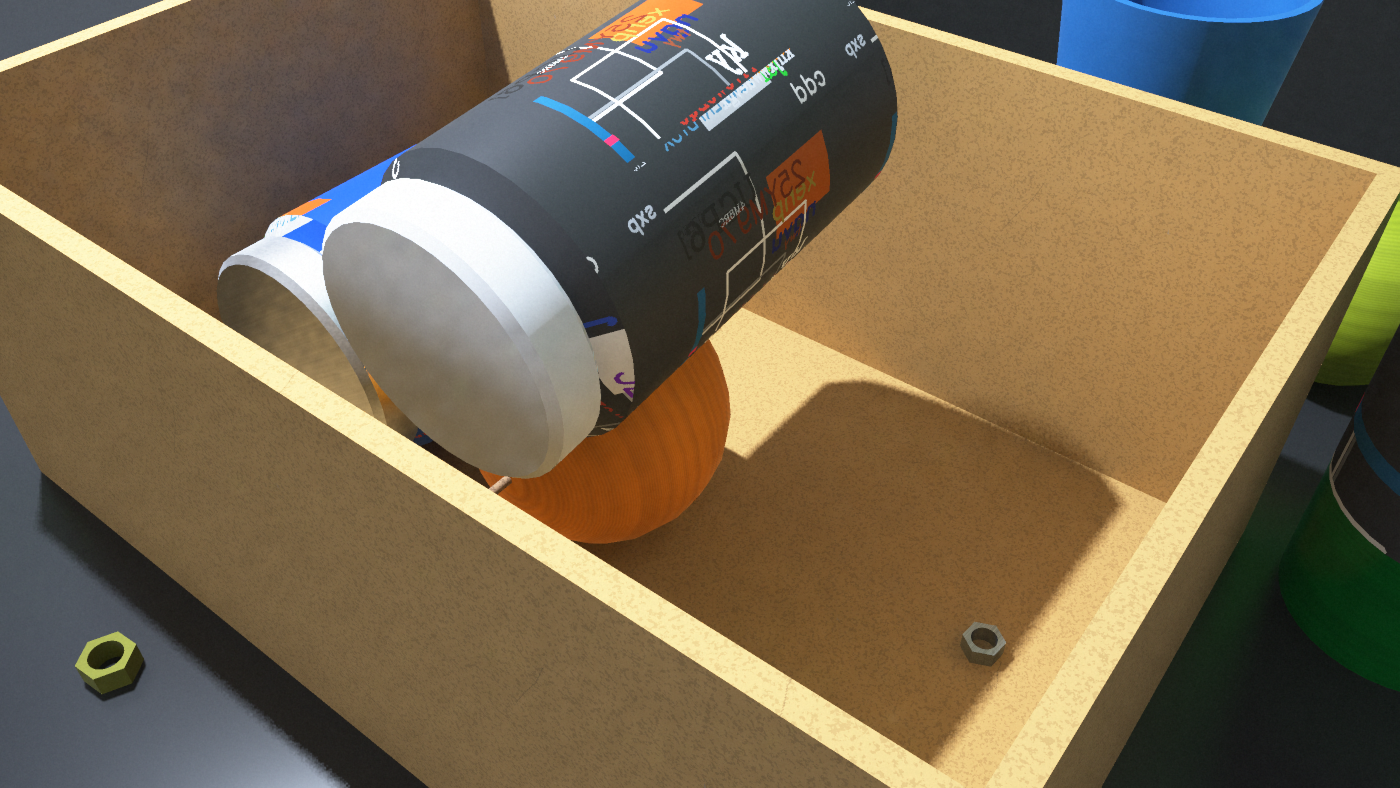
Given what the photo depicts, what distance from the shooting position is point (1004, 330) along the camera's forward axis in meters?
0.346

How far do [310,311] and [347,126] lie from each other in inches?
4.42

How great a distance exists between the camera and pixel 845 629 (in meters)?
0.309

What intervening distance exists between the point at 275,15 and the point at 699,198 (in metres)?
0.189

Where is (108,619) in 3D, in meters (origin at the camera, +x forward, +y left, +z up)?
(0.315, 0.160, -0.061)

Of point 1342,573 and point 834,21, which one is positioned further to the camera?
point 1342,573

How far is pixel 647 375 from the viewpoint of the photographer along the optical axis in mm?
234

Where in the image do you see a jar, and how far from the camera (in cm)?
(605, 218), 21.9 cm

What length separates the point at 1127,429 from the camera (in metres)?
0.338

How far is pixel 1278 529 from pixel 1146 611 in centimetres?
20.1

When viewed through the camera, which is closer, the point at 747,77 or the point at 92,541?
the point at 747,77

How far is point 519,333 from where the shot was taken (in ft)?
0.683

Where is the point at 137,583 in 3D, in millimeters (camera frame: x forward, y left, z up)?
(324, 156, -53)

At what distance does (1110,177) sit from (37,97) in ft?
0.915

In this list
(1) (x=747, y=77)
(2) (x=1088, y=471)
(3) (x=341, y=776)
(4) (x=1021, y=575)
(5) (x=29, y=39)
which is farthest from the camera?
(5) (x=29, y=39)

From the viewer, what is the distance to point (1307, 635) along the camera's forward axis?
311mm

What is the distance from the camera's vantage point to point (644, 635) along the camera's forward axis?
167 mm

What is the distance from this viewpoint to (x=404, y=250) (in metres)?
0.213
